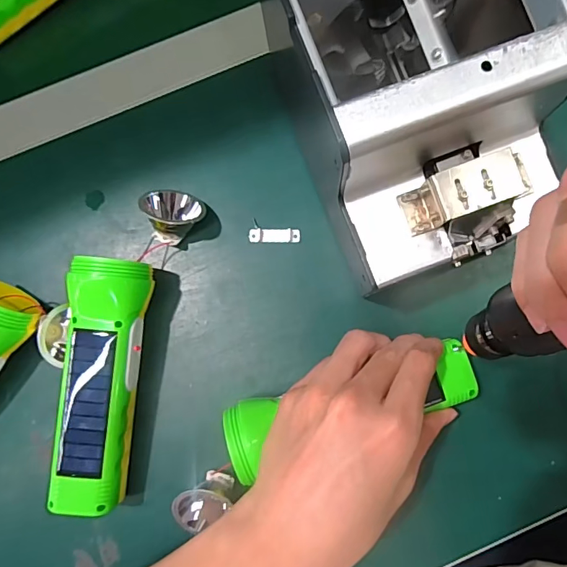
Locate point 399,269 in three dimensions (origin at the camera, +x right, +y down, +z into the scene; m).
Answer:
(0.067, -0.008, 0.247)

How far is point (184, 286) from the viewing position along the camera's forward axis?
337mm

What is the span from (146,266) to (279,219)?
0.099 meters

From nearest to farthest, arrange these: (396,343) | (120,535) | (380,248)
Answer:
(380,248) → (396,343) → (120,535)

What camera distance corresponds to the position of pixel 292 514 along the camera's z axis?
225 mm

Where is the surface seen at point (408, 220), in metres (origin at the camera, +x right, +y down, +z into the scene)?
(0.072, -0.035, 0.248)

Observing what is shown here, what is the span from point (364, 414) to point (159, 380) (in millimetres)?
168

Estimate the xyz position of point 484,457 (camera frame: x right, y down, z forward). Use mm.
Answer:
(145, 125, 306)

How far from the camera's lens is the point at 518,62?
18.4 centimetres

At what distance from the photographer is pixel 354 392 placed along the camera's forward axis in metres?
0.234

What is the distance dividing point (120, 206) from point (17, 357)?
129 millimetres

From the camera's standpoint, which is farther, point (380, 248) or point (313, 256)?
point (313, 256)

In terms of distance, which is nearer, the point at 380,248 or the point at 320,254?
the point at 380,248

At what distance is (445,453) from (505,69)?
0.813 feet

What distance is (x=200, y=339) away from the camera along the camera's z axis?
333mm

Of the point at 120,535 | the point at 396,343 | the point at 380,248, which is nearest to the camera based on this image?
the point at 380,248

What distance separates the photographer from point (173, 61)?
45.5 cm

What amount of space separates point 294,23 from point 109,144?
203 millimetres

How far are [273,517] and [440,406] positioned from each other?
0.410ft

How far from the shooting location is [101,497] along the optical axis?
29.2 centimetres

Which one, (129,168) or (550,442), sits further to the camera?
(129,168)

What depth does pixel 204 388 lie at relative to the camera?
0.328 meters

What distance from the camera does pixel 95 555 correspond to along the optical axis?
32.0cm
